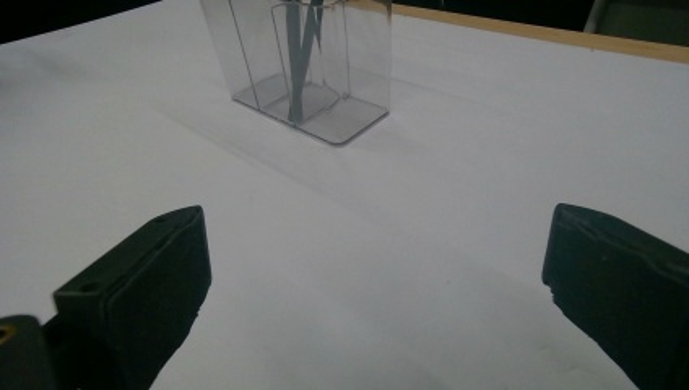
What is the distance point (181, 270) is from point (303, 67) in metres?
0.161

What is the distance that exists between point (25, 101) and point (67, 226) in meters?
0.217

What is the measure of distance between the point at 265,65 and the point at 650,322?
9.03 inches

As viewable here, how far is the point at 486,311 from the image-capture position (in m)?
0.144

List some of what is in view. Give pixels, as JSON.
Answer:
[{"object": "clear plastic holder", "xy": [303, 57]}]

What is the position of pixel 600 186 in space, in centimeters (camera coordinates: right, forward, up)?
(13.9, 19.0, 0.5)

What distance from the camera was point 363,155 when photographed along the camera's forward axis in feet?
0.743

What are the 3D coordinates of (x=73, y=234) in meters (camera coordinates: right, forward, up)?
(-0.150, 0.195, -0.022)

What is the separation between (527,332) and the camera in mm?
136

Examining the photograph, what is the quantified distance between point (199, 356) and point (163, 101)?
0.243 m

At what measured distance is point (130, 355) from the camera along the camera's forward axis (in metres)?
0.060

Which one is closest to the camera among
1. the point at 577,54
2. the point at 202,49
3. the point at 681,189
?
the point at 681,189

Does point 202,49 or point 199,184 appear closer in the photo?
point 199,184

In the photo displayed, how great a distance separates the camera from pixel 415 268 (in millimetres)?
162

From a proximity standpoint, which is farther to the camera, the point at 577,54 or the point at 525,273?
the point at 577,54

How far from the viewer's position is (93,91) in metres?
0.335

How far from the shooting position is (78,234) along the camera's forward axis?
19.5 centimetres

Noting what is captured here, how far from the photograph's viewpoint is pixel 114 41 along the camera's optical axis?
439mm
